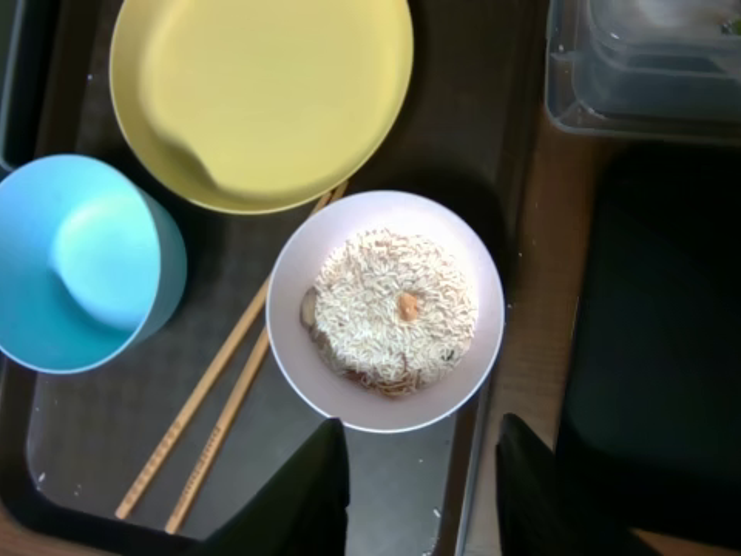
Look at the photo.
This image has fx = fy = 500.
[request] To grab the brown tray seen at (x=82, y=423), do I steer left or right? Tell me briefly.
[reply] I'd say left.
[request] How far to go forward till I'm level with the brown tray? Tell me briefly.
[reply] I'd say 17.8 cm.
